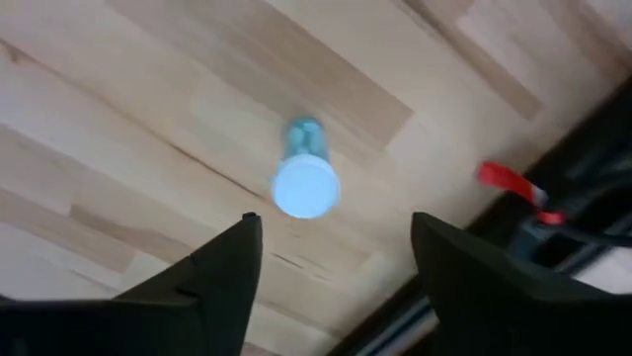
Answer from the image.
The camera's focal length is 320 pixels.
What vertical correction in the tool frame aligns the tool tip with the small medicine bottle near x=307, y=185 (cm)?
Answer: 0.7 centimetres up
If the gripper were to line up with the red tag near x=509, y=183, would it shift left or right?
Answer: Right
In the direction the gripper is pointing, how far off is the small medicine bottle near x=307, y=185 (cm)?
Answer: 2.2 centimetres
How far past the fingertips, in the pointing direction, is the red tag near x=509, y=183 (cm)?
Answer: 8.0 centimetres
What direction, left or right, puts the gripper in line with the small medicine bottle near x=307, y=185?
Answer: Left
